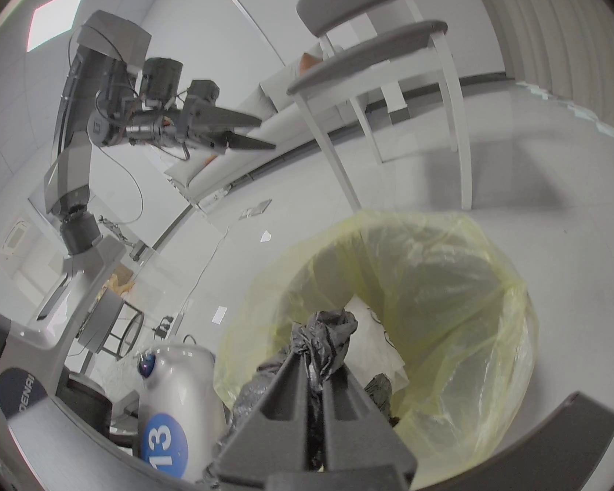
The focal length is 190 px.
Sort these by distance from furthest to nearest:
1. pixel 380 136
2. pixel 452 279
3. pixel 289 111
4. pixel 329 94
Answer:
pixel 289 111 > pixel 380 136 > pixel 329 94 > pixel 452 279

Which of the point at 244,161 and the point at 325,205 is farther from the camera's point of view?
the point at 244,161

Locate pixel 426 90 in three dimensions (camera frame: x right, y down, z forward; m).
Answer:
(1.122, -1.486, 1.303)

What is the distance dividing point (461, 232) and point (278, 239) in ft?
2.354

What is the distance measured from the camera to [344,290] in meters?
0.242

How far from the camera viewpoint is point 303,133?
130.2cm

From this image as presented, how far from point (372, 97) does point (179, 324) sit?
2.245 meters

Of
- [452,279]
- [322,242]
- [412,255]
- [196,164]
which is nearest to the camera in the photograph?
[452,279]

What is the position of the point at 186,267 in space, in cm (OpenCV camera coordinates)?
(-88.2, 15.6, 125.5)

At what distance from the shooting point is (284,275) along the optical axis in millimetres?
219

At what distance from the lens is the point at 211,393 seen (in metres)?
0.188

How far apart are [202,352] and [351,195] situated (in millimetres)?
550

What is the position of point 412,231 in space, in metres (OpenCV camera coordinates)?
(0.109, -0.015, 0.180)

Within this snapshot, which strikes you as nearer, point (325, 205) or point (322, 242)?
point (322, 242)

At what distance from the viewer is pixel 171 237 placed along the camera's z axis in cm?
266.8

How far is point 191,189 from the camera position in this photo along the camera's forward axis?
7.299 ft

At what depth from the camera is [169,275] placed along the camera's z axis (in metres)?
1.407

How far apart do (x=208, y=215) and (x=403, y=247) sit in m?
2.278

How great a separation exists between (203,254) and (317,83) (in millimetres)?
1239

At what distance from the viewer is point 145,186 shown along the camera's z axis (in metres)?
2.854

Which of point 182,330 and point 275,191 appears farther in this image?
point 275,191

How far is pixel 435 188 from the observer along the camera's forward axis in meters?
0.521

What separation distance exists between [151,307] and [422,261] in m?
1.751
